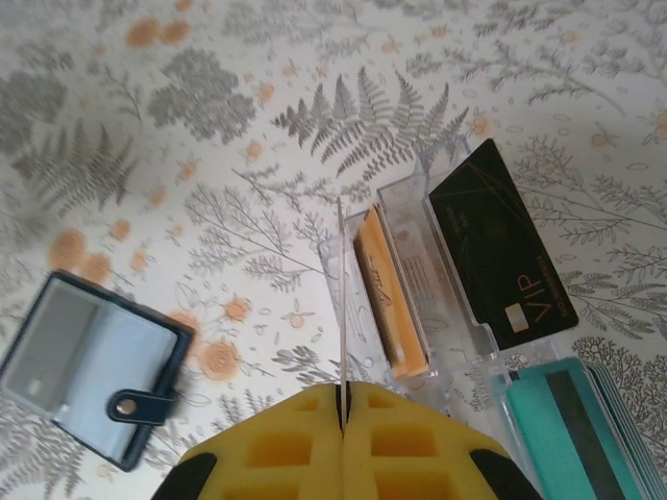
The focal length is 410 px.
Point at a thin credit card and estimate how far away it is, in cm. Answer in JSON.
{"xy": [515, 291], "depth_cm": 16.6}
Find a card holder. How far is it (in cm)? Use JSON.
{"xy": [94, 359], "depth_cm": 30.9}
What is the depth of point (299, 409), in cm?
7.8
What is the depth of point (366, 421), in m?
0.073
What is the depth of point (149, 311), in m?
0.321
